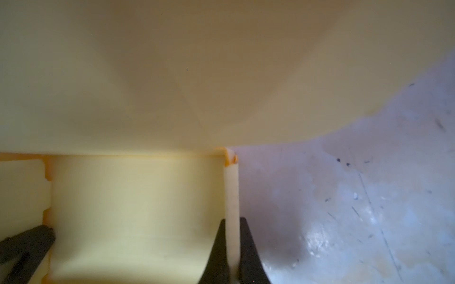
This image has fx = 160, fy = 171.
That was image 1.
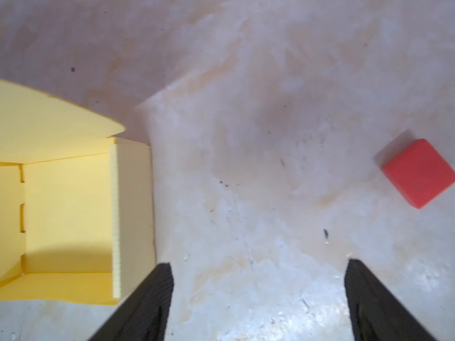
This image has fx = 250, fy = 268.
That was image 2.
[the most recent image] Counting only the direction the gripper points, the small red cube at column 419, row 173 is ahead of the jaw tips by 2.6 inches.
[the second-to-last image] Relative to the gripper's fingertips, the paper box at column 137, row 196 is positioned 2.5 inches left, 0.2 inches up and 0.8 inches forward.
